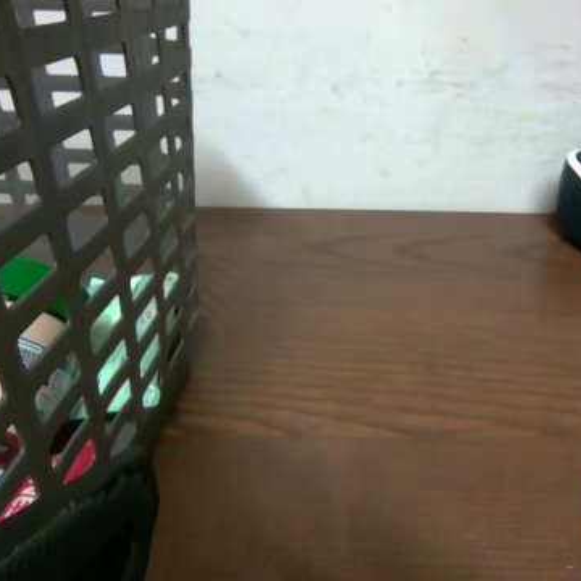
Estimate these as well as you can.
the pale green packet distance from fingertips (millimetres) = 168
